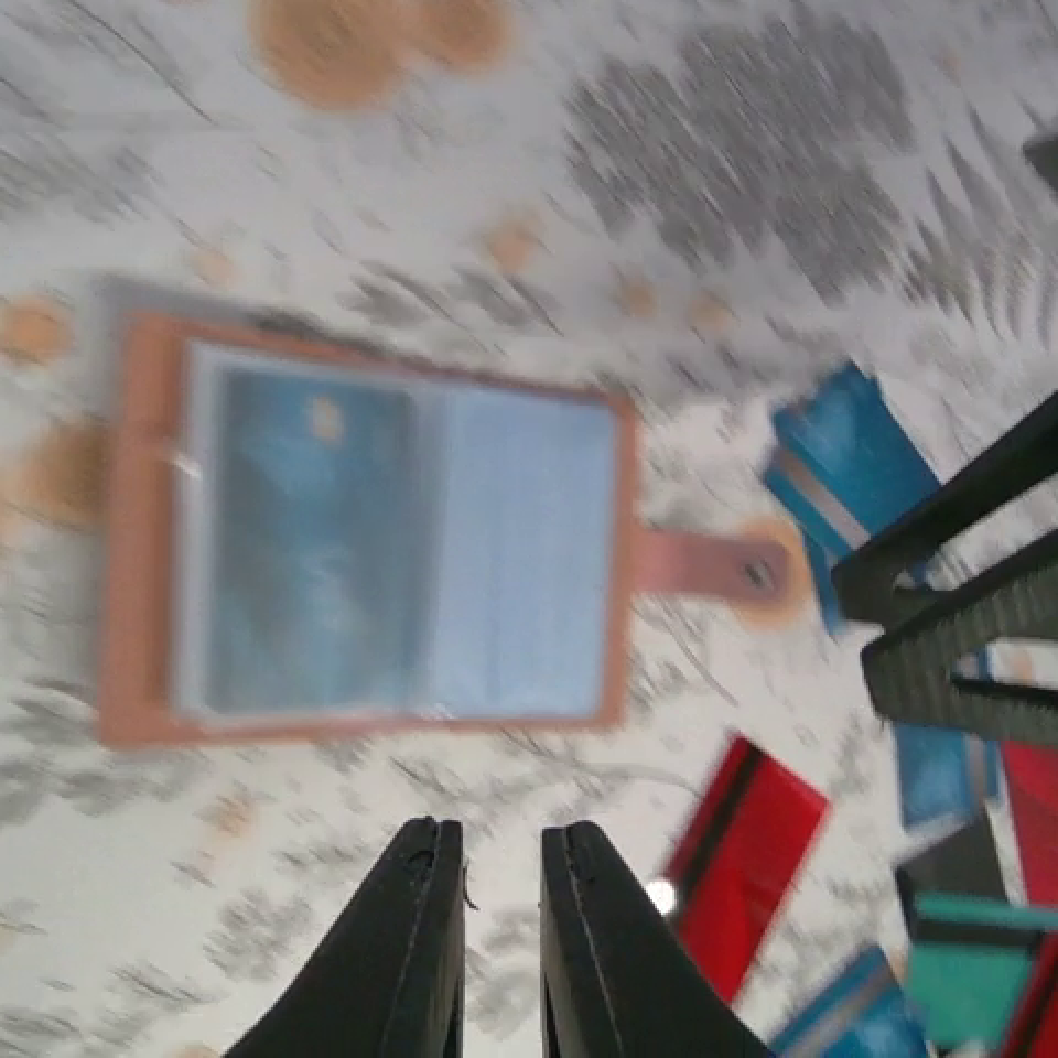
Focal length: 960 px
Tell me if the card holder at (x=384, y=556) is up or down from the red card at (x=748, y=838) in this photo.
=> up
Consider the card holder at (x=384, y=556). Is the red card to its right or its left in the image?
=> right
Based on the image, is the card holder at (x=384, y=556) more than 0.21 m across? Return a boolean.
=> false
